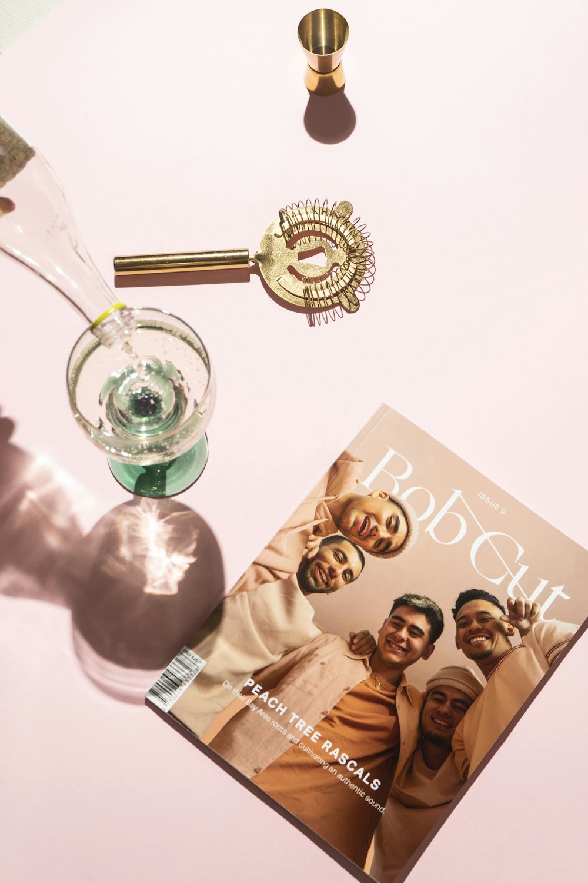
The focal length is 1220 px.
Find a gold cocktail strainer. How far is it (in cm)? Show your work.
Pixel: (289, 258)
Edges: (114, 263), (372, 254)
Apparent size = sqrt((372 - 114)**2 + (263 - 254)**2) = 258 px
True size ~ 18.5 cm
Depth = focal length * true size / apparent size = 1220 * 18.5 / 258 = 87.5 cm
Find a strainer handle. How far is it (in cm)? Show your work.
Pixel: (181, 262)
Edges: (114, 266), (250, 259)
Apparent size = sqrt((250 - 114)**2 + (266 - 259)**2) = 136 px
True size ~ 9.6 cm
Depth = focal length * true size / apparent size = 1220 * 9.6 / 136 = 86.1 cm
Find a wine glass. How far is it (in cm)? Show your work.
Pixel: (146, 402)
Edges: (127, 306), (164, 495)
Apparent size = sqrt((164 - 127)**2 + (495 - 306)**2) = 193 px
True size ~ 12.8 cm
Depth = focal length * true size / apparent size = 1220 * 12.8 / 193 = 80.9 cm
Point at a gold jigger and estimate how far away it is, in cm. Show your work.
Pixel: (323, 50)
Edges: (323, 9), (324, 95)
Apparent size = sqrt((324 - 323)**2 + (95 - 9)**2) = 86 px
True size ~ 6.3 cm
Depth = focal length * true size / apparent size = 1220 * 6.3 / 86 = 89.4 cm
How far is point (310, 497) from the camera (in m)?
0.849
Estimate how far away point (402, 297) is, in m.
0.881
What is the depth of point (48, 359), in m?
0.867
